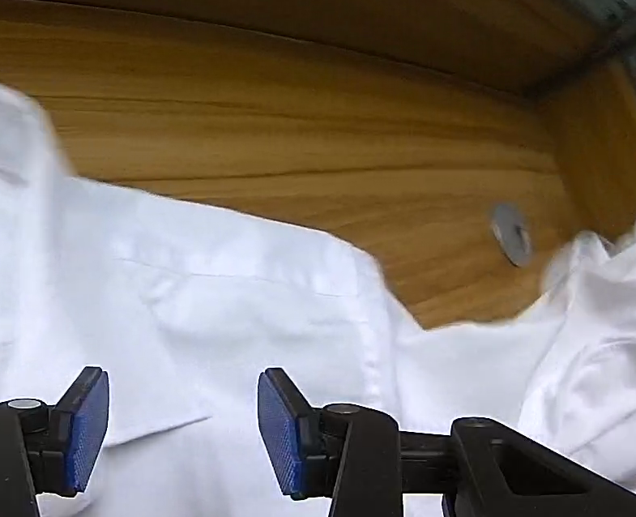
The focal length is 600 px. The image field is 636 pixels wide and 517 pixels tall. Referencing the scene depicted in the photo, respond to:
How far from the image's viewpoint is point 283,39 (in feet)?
1.323

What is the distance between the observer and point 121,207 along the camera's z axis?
25.6 cm

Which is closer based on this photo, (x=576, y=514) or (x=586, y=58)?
(x=576, y=514)

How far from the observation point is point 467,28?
474mm

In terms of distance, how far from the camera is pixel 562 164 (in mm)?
681

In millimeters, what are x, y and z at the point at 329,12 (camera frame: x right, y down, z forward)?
(12, -168, 392)

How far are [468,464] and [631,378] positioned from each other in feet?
1.390

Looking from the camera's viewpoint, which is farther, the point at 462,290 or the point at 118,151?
the point at 462,290

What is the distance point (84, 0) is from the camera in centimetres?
29.3

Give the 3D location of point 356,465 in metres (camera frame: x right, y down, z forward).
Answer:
(0.007, 0.033, 0.094)

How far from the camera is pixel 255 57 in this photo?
0.375m

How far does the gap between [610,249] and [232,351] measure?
493mm

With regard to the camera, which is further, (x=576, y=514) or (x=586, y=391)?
(x=586, y=391)

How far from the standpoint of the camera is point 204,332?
263 millimetres

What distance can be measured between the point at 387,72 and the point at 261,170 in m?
0.193

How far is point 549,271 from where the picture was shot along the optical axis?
567mm

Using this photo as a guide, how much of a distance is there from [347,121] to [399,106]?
0.078 m

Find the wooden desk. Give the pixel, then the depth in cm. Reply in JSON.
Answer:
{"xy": [275, 124], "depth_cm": 36.7}
